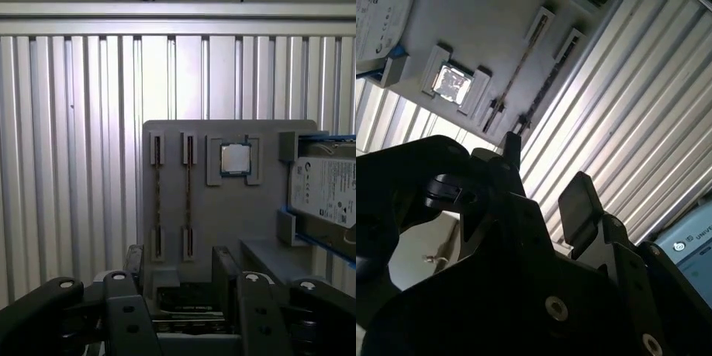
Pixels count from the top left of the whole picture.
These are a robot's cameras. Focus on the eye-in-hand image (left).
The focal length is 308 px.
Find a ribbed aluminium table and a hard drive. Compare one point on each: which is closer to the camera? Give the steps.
Ribbed aluminium table: pixel (24, 178), depth ≈ 35.7 cm
Hard drive: pixel (333, 201), depth ≈ 27.5 cm
Comparison: 27.5 < 35.7
Closer: hard drive
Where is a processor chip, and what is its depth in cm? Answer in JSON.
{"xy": [236, 159], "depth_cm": 34.4}
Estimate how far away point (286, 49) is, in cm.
35.3
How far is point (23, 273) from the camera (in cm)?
36.8
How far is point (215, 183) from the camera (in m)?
0.35
